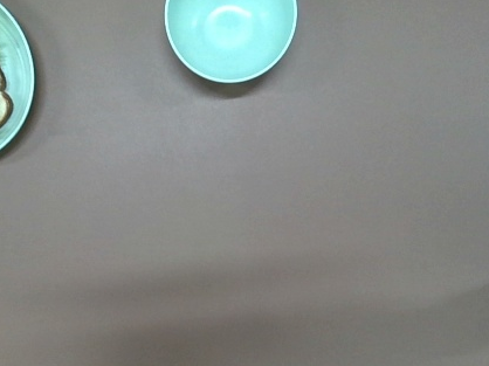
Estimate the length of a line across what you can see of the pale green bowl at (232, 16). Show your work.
Real size ≈ 13.7 cm
Edge pixels: (164, 19), (297, 19)
Apparent size = 297 - 164 = 133 px
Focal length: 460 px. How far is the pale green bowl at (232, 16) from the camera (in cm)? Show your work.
Depth = focal length · real size / apparent size = 460 · 13.7 / 133 = 47.4 cm
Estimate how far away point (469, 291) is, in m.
0.550
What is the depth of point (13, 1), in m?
0.507
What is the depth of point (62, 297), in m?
0.557
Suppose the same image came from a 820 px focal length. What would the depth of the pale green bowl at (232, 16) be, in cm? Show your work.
Depth = focal length · real size / apparent size = 820 · 13.7 / 133 = 84.5 cm
